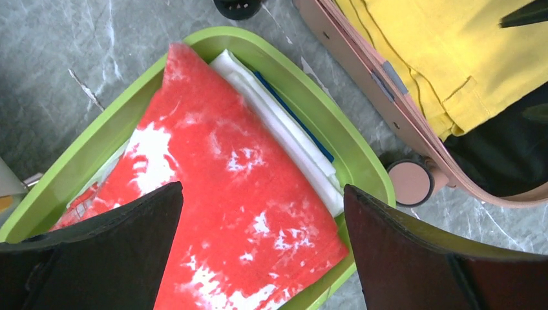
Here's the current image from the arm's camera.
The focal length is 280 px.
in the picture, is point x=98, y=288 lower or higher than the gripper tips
Point x=98, y=288 is lower in the picture.
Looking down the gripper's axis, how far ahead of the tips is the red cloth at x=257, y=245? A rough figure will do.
3 centimetres.
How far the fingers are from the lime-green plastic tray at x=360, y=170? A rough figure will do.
19 centimetres.
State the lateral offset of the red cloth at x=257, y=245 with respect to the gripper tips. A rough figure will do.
Left: 1 centimetre.
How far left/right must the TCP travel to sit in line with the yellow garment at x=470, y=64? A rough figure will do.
Right: 22 centimetres.
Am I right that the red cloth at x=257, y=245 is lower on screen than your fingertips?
Yep.
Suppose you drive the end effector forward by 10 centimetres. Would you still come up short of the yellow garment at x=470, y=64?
Yep.
